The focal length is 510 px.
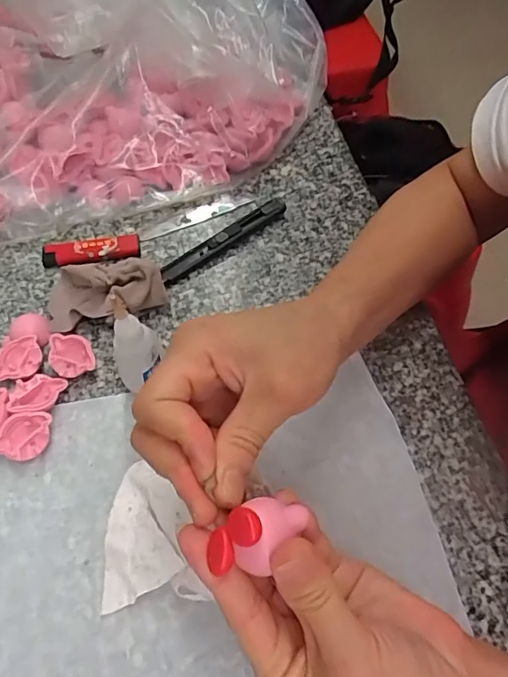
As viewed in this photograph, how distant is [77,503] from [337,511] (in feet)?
0.514

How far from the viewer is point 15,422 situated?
1.035ft

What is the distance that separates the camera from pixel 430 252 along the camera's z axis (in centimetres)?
32.7

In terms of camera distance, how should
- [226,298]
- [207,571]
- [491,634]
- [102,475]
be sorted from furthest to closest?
[226,298], [102,475], [491,634], [207,571]

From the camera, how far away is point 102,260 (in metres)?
0.400

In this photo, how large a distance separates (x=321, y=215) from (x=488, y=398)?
206mm

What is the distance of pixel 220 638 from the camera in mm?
269

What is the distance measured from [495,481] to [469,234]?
0.546 feet

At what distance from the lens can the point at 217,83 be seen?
1.440ft

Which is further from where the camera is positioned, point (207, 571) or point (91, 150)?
point (91, 150)

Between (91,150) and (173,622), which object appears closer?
(173,622)

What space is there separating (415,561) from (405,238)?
0.627 feet

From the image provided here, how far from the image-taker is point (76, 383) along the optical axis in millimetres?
347

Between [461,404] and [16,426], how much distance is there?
288 millimetres

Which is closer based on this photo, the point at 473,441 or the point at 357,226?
the point at 473,441

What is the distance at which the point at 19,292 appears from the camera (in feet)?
1.281

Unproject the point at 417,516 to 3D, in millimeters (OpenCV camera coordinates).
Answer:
(97, 106, 301)

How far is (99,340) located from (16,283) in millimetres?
90

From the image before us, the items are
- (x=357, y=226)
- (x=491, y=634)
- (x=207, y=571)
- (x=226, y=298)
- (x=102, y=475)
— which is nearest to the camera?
(x=207, y=571)

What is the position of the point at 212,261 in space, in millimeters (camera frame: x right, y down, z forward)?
(-33, -61, 403)

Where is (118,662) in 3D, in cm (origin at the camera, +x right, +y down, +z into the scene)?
(-7.1, 16.9, 26.3)

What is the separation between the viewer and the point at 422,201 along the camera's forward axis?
351mm

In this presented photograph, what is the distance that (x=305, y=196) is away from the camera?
44.1 centimetres
